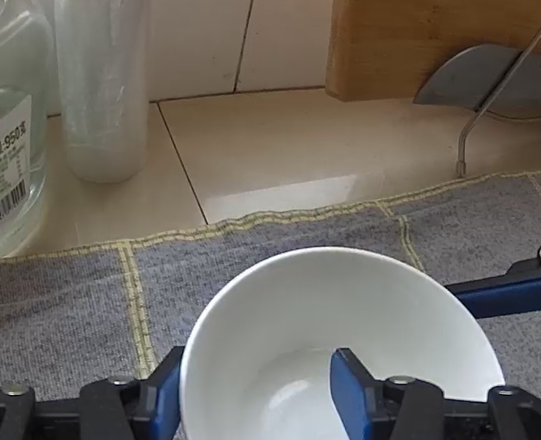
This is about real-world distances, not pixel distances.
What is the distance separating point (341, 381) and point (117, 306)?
11.1cm

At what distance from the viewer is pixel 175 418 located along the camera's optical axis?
0.385 ft

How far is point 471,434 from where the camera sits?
0.090 meters

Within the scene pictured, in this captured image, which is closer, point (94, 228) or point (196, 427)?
point (196, 427)

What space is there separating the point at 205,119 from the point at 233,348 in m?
0.182

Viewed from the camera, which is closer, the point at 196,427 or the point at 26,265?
the point at 196,427

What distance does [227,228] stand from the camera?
9.56 inches

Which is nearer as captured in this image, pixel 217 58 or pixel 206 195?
pixel 206 195

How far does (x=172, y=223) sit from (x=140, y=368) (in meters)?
0.081

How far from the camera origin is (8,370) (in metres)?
0.170

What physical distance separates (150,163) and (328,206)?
103mm

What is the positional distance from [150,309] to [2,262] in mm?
76

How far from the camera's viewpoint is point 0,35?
0.156 metres

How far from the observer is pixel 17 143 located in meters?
0.174

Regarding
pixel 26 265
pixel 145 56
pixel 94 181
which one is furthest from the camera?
pixel 94 181

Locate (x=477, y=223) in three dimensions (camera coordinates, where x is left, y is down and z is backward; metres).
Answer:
(-0.132, 0.001, -0.287)

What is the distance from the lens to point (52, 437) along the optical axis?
0.088 m

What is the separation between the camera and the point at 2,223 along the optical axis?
0.195 m

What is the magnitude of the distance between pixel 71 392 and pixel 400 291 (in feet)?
0.441

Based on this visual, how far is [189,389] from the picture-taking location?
0.132 meters

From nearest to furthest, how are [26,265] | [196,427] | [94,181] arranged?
[196,427]
[26,265]
[94,181]

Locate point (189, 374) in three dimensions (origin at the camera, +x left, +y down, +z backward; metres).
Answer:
(0.024, 0.045, -0.135)

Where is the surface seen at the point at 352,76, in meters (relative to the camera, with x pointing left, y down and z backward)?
(-0.042, -0.075, -0.241)
